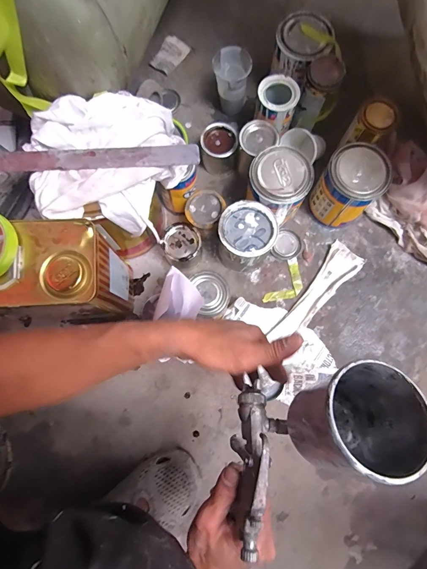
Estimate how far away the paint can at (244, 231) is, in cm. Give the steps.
Edge pixels: (247, 200), (247, 271)
Actual size ~ 13.1 cm
Size in pixels = 271 - 200 = 71 px
Focal length ~ 320 px
Depth = focal length * actual size / size in pixels = 320 * 13.1 / 71 = 59.0 cm
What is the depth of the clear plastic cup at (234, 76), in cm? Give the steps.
Edge pixels: (225, 46), (238, 112)
Actual size ~ 13.9 cm
Size in pixels = sqrt((238 - 225)**2 + (112 - 46)**2) = 67 px
Depth = focal length * actual size / size in pixels = 320 * 13.9 / 67 = 66.4 cm
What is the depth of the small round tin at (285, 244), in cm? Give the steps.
Edge pixels: (285, 229), (285, 260)
Actual size ~ 6.4 cm
Size in pixels = 260 - 229 = 31 px
Depth = focal length * actual size / size in pixels = 320 * 6.4 / 31 = 66.1 cm
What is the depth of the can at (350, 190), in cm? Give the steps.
Edge pixels: (381, 150), (314, 217)
Actual size ~ 17.8 cm
Size in pixels = sqrt((381 - 314)**2 + (217 - 150)**2) = 95 px
Depth = focal length * actual size / size in pixels = 320 * 17.8 / 95 = 60.0 cm
